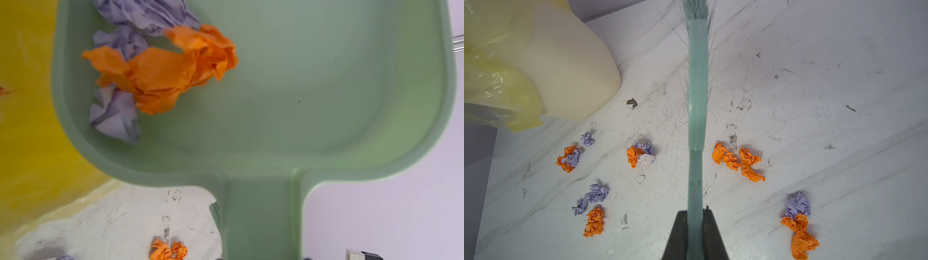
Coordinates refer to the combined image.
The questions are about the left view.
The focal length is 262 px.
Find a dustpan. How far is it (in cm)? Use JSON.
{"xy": [301, 39], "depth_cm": 12.5}
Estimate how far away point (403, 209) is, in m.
0.72
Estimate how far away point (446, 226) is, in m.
0.67
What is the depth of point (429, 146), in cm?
8.3
